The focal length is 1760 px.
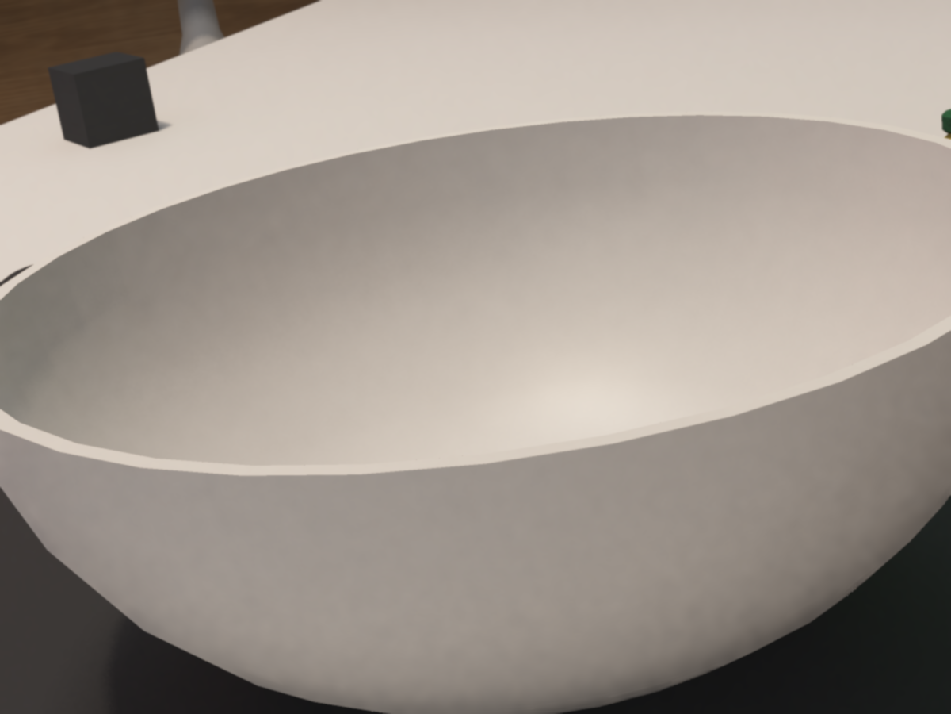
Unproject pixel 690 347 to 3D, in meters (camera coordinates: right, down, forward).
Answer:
(0.046, -0.002, 0.372)

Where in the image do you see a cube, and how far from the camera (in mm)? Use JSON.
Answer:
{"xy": [104, 99], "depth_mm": 757}

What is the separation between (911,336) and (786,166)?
5.2 cm

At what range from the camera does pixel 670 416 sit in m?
0.367

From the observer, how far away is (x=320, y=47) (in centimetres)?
91.7

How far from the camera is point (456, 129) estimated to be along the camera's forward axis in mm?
696

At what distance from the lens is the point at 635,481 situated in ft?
0.726

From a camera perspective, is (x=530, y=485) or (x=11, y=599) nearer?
(x=530, y=485)

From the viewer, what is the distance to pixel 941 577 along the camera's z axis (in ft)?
1.021

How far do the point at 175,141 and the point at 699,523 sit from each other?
55.5 cm

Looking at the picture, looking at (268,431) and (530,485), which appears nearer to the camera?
(530,485)

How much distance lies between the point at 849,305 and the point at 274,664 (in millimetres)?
151

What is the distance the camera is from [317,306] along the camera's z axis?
381mm

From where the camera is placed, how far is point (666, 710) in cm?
28.3

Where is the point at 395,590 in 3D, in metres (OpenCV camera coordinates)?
(-0.010, 0.030, 0.229)

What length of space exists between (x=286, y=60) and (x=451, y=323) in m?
0.536

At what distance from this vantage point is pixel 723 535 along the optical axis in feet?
0.754

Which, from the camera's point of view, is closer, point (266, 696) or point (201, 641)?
point (201, 641)
